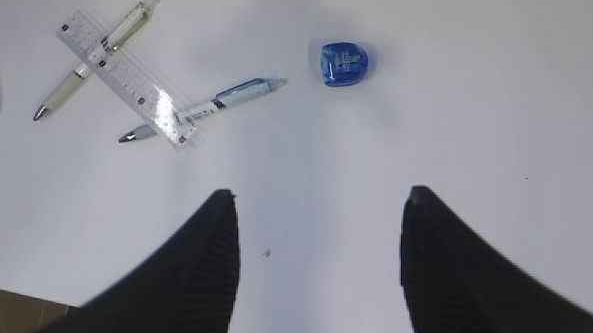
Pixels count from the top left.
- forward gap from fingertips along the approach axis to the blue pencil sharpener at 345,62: 29.1cm
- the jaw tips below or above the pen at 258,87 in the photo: Below
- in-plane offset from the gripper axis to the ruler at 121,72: 16.8cm left / 8.7cm down
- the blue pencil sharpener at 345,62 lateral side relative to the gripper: Right
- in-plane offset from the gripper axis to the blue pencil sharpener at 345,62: 3.0cm right / 7.1cm down
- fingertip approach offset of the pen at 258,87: 29.3cm
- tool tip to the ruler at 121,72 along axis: 31.4cm
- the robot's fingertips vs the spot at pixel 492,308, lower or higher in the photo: Higher
